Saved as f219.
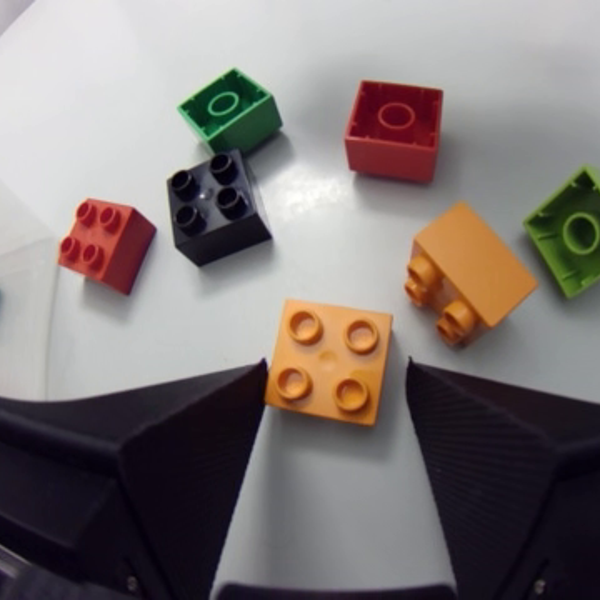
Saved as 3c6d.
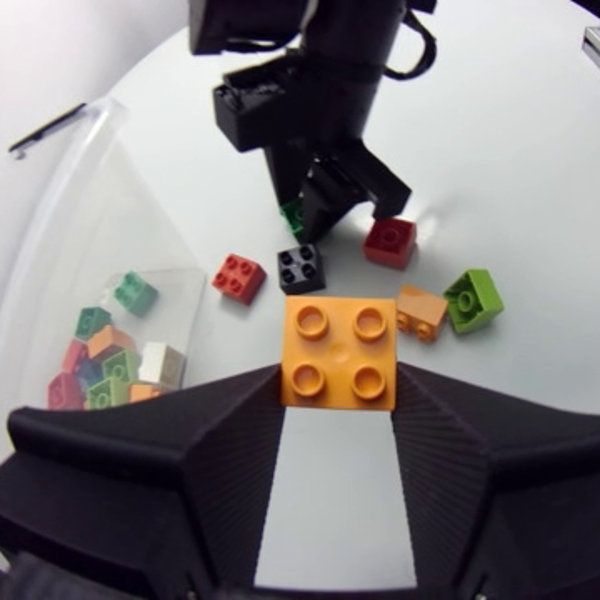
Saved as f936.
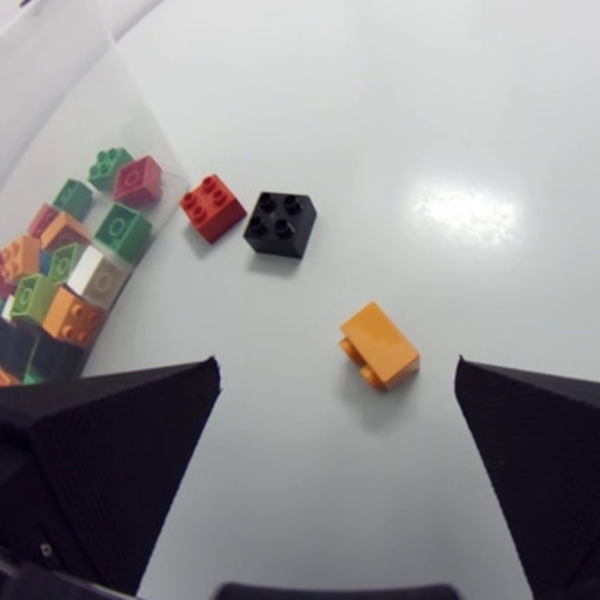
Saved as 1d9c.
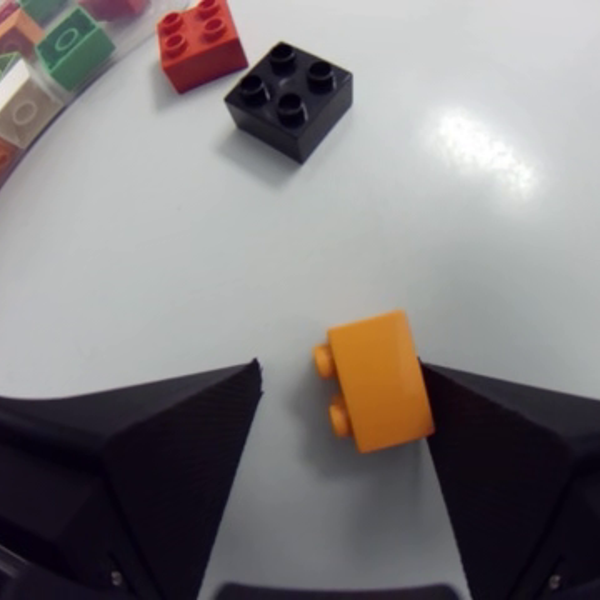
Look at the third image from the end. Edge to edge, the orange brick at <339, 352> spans 3 centimeters.
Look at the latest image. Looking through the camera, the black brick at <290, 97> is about 11 centimeters away.
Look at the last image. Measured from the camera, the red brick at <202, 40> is 12 centimeters away.
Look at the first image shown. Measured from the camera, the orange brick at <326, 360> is 10 centimeters away.
